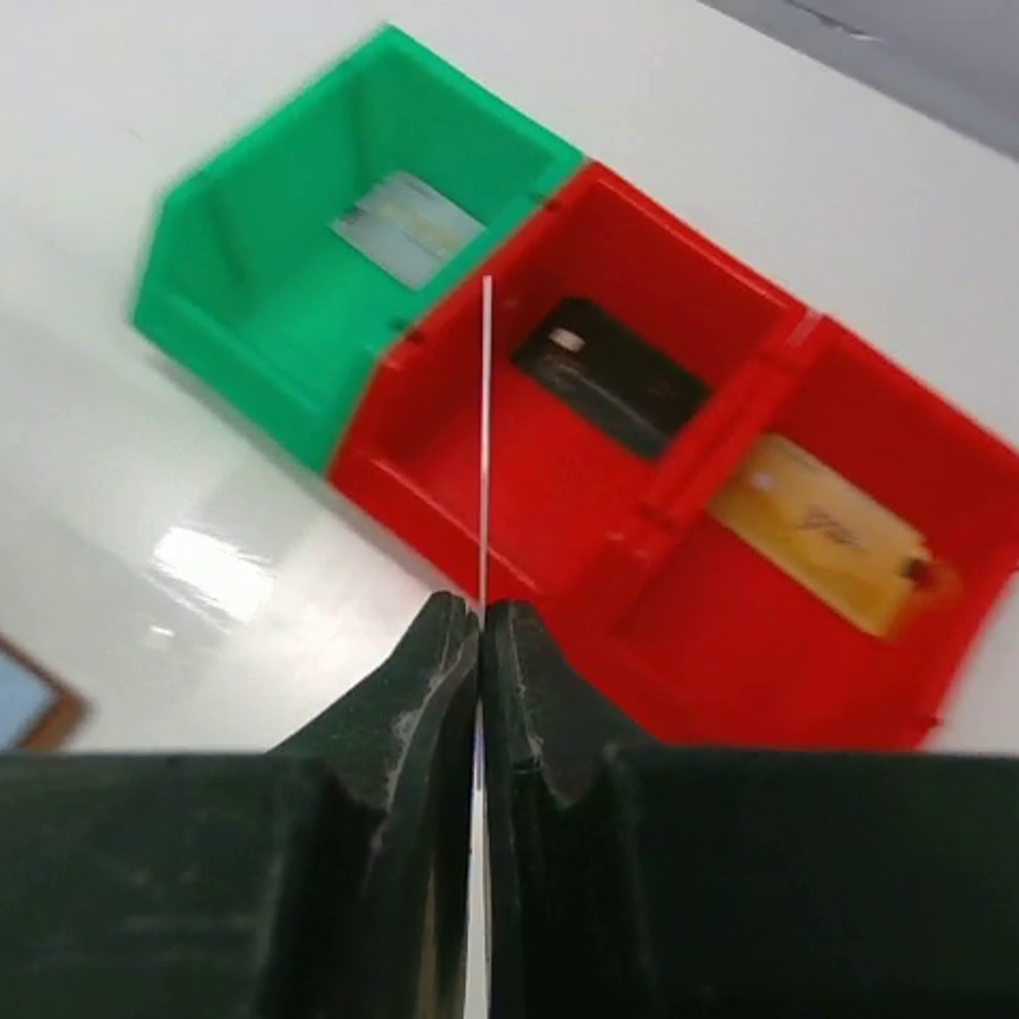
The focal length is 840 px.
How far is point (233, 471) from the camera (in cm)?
38.2
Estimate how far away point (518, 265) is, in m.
0.353
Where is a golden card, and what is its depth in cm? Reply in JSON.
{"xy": [787, 503], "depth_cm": 39.8}
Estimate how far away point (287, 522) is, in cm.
37.5
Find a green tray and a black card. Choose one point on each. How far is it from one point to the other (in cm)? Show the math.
Green tray: at (259, 300), depth ≈ 41.2 cm
Black card: at (624, 385), depth ≈ 41.1 cm
Offset in the image plane ≈ 18.4 cm
Depth offset = 41.2 - 41.1 = 0.1 cm
Distance = sqrt(offset in the image plane^2 + depth offset^2) = sqrt(18.4^2 + 0.1^2) = 18.4 cm
